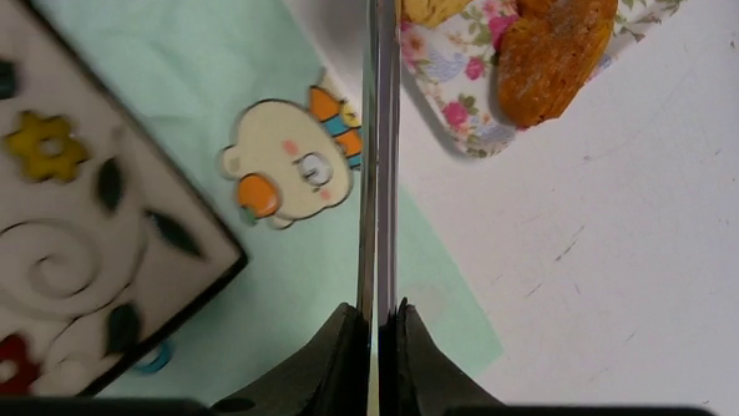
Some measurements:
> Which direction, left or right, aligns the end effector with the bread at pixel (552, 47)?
right
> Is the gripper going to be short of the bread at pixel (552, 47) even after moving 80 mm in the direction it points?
yes
